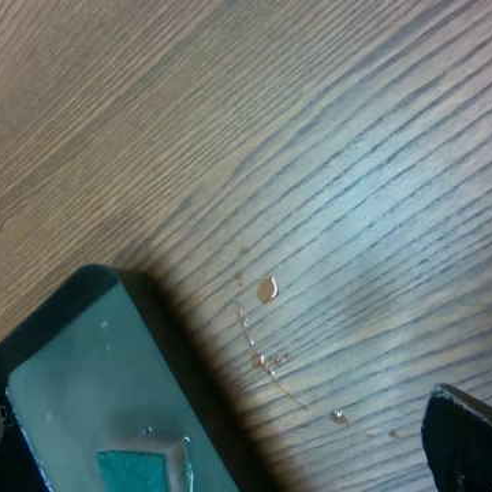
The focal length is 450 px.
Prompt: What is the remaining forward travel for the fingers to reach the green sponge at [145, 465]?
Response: 11.1 cm forward.

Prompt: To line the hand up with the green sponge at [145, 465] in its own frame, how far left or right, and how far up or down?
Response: 3.9 cm left, 15.7 cm down.

